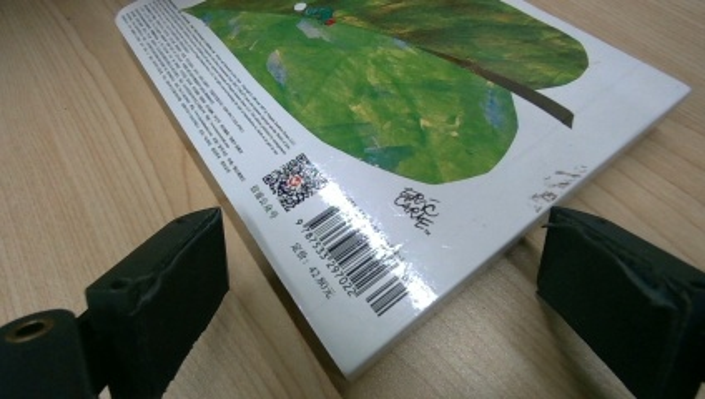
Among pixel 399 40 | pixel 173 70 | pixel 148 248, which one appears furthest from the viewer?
pixel 173 70

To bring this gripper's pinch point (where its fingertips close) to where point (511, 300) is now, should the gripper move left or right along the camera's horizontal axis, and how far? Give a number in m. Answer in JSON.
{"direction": "right", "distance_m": 0.034}

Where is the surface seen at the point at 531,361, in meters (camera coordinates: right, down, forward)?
(0.045, 0.040, 0.089)

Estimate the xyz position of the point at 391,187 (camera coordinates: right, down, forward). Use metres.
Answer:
(0.010, -0.003, 0.087)

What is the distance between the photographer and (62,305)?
0.11 m

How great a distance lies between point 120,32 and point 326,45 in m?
0.12

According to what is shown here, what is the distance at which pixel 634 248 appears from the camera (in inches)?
2.46

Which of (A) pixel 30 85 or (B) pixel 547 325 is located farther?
(A) pixel 30 85

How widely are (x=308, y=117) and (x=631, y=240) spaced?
79 millimetres

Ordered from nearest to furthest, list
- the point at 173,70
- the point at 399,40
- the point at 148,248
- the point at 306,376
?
the point at 148,248 < the point at 306,376 < the point at 399,40 < the point at 173,70

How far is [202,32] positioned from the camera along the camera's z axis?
0.488 feet

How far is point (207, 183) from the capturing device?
0.405 ft

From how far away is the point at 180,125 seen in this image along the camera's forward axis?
0.451ft

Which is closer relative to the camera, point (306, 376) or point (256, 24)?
point (306, 376)

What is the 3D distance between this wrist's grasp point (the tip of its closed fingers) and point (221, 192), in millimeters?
53

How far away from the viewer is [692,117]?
4.72 inches

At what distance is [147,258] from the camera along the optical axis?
0.06m

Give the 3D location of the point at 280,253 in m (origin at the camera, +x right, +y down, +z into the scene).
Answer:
(-0.017, 0.013, 0.085)

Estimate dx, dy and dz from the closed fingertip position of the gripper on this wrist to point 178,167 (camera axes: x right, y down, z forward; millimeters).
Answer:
(-70, -18, 16)

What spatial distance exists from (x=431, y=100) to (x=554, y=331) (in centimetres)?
6.8

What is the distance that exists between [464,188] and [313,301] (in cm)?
4.3

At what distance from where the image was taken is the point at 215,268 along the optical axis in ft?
0.26

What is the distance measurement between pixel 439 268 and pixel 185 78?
0.390ft

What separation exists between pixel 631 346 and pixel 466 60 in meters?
0.08

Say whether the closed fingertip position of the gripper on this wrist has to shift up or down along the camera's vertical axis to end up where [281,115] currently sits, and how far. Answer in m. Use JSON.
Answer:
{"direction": "up", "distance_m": 0.031}

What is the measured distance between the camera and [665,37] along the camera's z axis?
138 millimetres
